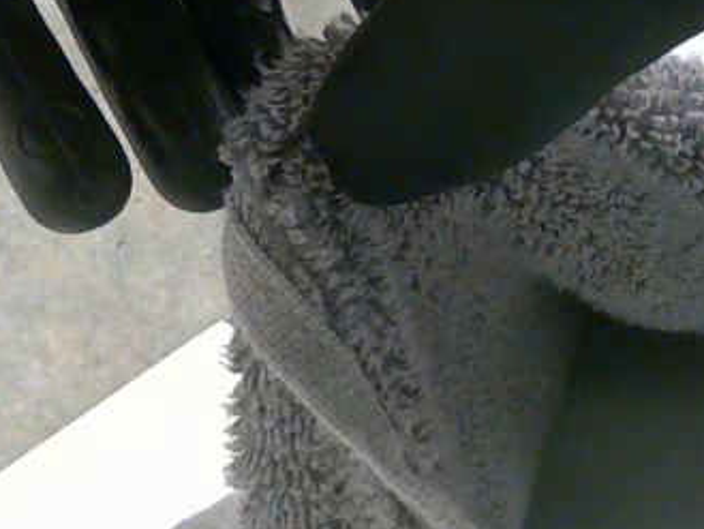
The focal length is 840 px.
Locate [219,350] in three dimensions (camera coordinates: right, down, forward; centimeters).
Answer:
(-10.2, 6.5, 64.5)

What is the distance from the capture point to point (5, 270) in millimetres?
636

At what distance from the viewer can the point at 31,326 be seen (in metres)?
0.651

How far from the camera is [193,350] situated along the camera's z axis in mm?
674

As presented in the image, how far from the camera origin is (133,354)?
2.244 feet

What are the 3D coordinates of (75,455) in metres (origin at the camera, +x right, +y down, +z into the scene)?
(-0.202, 0.139, 0.610)

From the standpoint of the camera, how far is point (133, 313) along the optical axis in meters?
0.679

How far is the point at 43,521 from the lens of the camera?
54.1 cm

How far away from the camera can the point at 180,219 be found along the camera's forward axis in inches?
26.72

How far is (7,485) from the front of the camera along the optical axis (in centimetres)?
63.0

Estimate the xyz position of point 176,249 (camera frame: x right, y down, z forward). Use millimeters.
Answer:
(-144, -13, 681)

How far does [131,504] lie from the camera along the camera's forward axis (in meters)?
0.499
